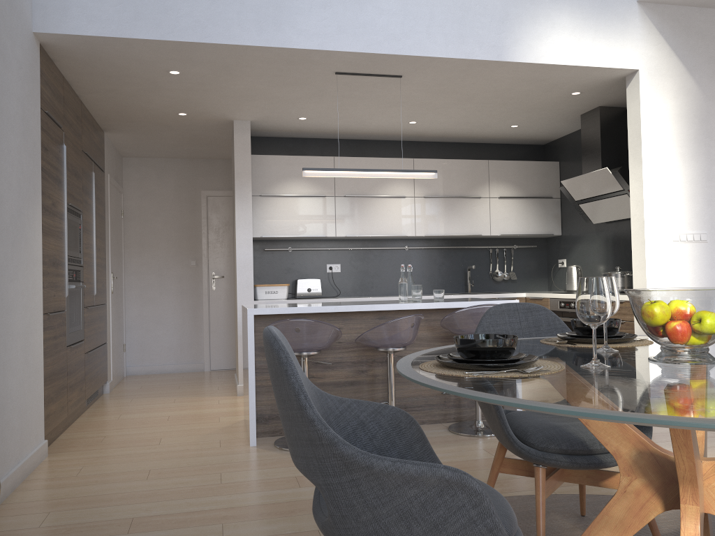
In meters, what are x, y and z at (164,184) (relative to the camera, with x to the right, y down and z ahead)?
(-2.25, -0.97, 7.21)

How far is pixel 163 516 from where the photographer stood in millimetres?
2682

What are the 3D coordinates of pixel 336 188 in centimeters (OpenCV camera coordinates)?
(-20, -79, 611)

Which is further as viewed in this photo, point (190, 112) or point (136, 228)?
point (136, 228)

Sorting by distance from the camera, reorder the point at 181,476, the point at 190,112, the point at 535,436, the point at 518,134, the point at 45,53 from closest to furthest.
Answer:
the point at 535,436 < the point at 181,476 < the point at 45,53 < the point at 190,112 < the point at 518,134

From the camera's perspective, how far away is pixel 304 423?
1.28 meters

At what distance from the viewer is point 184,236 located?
724 cm

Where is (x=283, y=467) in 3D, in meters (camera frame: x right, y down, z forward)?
(-0.40, 1.08, 3.35)

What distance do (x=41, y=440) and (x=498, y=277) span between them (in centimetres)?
475

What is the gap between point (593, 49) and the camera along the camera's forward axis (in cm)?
443

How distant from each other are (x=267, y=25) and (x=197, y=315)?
415cm

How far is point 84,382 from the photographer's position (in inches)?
190

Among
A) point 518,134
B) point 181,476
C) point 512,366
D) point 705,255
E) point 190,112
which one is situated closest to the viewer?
point 512,366

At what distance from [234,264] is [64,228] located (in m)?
1.93

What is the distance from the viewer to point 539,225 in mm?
6598

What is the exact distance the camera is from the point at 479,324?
8.27 ft

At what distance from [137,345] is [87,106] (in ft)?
9.84

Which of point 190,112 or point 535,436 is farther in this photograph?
point 190,112

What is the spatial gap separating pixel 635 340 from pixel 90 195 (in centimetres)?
455

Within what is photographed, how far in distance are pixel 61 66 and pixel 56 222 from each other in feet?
3.48

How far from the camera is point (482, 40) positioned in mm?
4244

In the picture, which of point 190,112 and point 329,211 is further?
point 329,211

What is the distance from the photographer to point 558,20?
438cm
